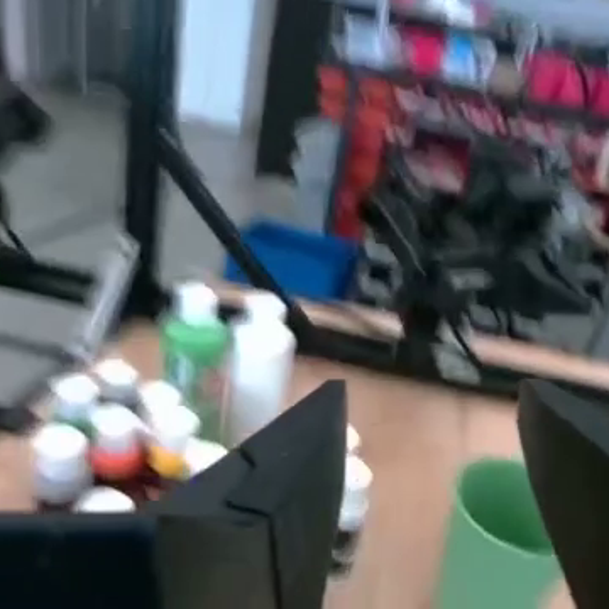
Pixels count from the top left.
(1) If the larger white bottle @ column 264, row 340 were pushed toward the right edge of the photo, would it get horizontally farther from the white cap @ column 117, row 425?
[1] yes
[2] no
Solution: [1] yes
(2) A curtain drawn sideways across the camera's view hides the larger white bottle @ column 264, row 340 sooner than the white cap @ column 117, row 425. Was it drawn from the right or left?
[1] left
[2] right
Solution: [2] right
